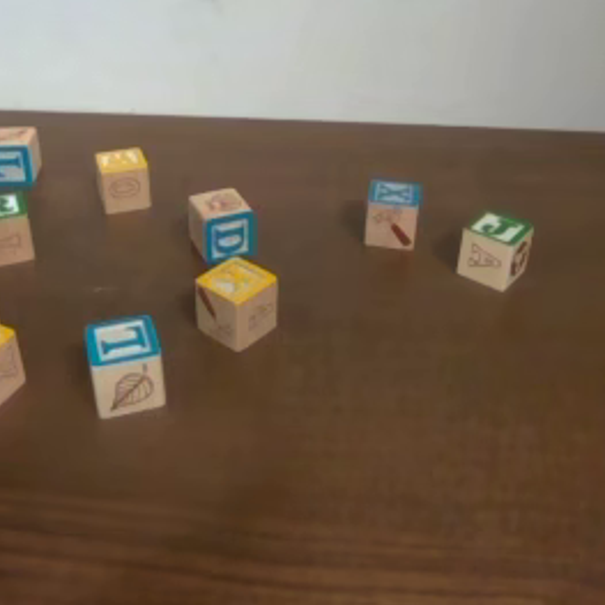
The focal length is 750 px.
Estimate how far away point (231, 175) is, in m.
0.540
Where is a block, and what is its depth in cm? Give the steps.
Position in the image: (235, 290)
Edge pixels: (236, 258), (236, 350)
Apparent size = 350 - 258 = 92 px
True size ≈ 4.6 cm
Depth = focal length × true size / apparent size = 750 × 4.6 / 92 = 37.5 cm
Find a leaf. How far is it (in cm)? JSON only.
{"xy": [134, 385], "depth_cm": 32.9}
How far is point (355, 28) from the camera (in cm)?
58.8
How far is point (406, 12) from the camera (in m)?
0.579
